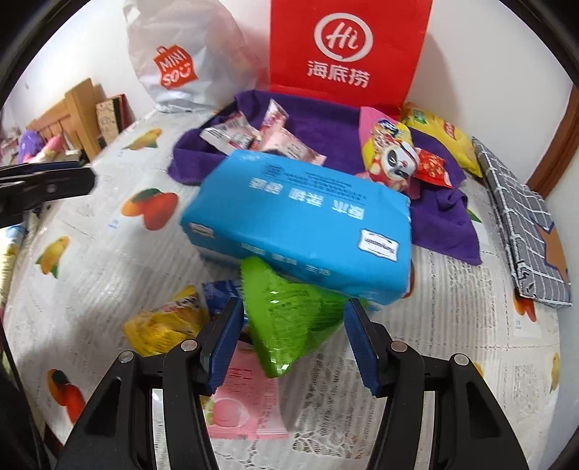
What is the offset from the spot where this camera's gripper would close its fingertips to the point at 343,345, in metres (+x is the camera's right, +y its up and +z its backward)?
(0.035, -0.037, -0.020)

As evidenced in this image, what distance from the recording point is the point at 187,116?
32.3 cm

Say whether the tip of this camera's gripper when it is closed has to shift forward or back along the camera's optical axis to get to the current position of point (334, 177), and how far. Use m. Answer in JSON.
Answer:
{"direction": "forward", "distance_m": 0.025}

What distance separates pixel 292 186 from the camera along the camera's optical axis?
145mm

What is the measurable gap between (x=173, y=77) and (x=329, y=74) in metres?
0.27

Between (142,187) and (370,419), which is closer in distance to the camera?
(370,419)

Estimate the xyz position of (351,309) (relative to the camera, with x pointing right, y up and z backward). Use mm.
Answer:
(27, -30, -99)

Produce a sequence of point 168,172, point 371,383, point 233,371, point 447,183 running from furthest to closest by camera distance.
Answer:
point 168,172 > point 447,183 > point 233,371 > point 371,383

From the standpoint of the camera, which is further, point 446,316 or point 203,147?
point 203,147

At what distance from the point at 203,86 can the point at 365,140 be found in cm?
28.6

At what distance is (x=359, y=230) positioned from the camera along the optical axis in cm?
13.2

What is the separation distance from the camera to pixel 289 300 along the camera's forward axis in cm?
9.1

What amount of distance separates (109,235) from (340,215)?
0.24 m

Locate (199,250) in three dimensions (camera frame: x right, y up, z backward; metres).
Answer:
(-0.073, -0.003, -0.163)

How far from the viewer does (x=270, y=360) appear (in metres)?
0.08

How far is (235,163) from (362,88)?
9.96 inches

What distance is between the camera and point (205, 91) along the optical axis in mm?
295

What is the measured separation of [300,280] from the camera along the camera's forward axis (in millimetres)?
145

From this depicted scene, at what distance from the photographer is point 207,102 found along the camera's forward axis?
319 mm

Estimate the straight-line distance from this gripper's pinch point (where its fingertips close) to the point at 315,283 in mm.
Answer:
23

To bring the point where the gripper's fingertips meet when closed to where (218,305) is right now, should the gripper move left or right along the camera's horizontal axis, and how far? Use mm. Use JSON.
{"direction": "left", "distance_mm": 53}

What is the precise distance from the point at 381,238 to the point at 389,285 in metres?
0.03

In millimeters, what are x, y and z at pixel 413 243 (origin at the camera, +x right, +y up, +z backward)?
(121, 2, -203)

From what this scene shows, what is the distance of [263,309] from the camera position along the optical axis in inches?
3.52

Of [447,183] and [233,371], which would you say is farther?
[447,183]

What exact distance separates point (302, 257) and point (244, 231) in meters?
0.04

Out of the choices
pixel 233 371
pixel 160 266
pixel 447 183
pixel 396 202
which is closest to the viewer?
pixel 233 371
